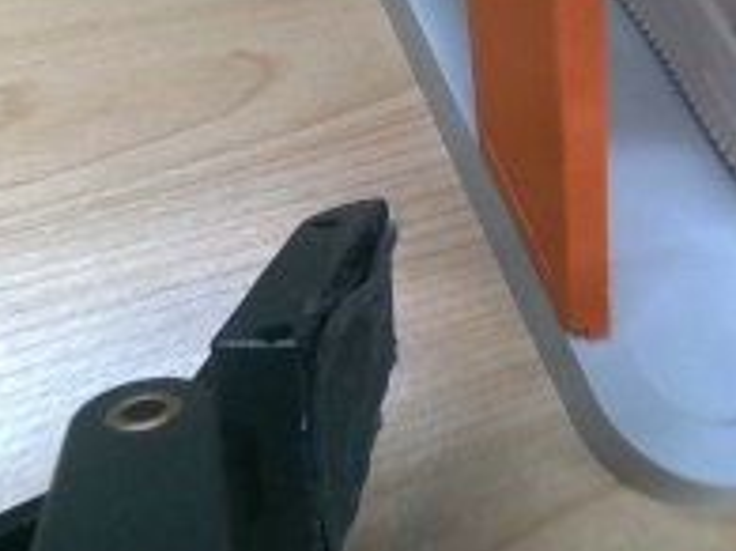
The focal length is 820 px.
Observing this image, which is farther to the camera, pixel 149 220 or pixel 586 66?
pixel 149 220

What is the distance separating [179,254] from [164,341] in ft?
0.049

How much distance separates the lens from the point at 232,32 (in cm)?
16.2

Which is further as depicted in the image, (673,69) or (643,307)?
(673,69)

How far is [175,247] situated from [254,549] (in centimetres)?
7.2

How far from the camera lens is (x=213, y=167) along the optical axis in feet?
0.486

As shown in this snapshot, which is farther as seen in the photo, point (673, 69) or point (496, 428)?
point (673, 69)

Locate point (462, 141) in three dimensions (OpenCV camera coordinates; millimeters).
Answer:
(17, -24, 146)

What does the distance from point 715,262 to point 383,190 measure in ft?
0.198

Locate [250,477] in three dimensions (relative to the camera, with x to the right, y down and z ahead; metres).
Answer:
(-0.010, 0.018, 0.077)

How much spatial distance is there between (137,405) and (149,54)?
103mm

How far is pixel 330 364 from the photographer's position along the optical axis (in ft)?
0.252

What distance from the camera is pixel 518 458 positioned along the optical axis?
12.7cm

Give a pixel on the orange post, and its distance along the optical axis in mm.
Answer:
(534, 9), 105 mm

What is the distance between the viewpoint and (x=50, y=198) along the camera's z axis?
144 mm

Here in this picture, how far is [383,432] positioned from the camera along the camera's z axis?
12.8 centimetres

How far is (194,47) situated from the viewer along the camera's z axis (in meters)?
0.160

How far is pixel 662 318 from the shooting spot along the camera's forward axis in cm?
13.0
